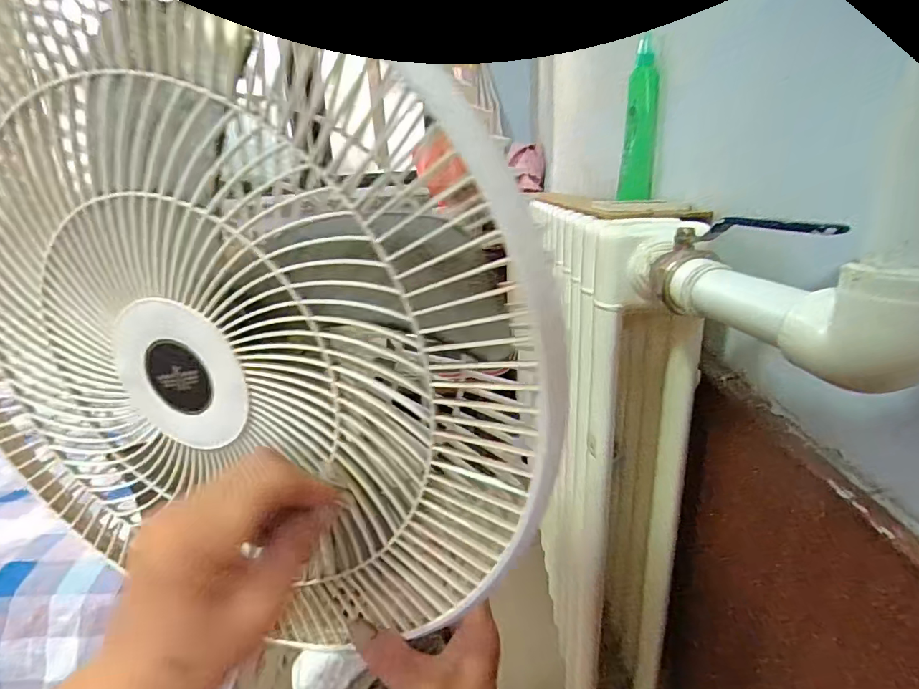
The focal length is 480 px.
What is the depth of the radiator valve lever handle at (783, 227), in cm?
30.4
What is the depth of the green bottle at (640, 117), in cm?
60.8
